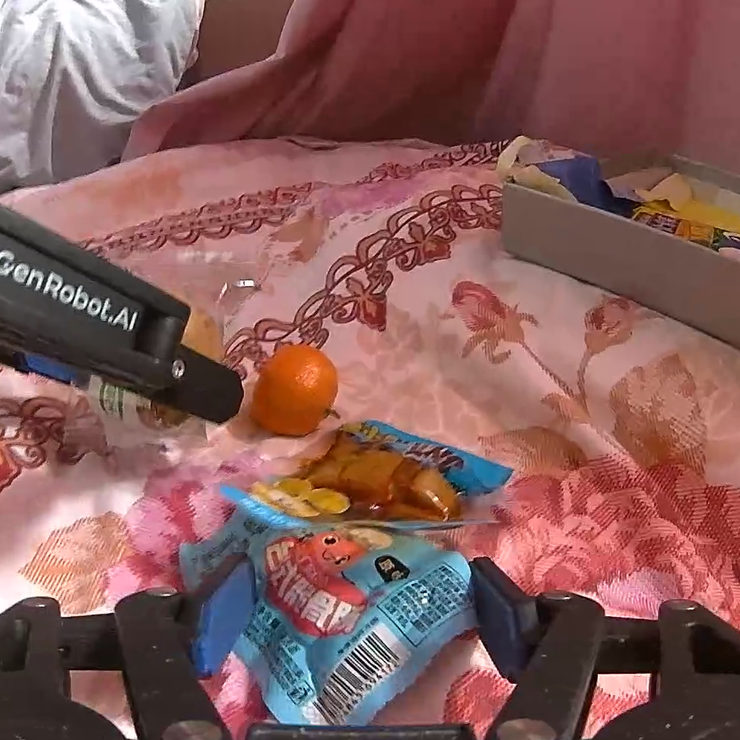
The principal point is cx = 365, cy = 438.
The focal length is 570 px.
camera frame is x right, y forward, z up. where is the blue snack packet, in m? (-0.005, 0.126, -0.040)
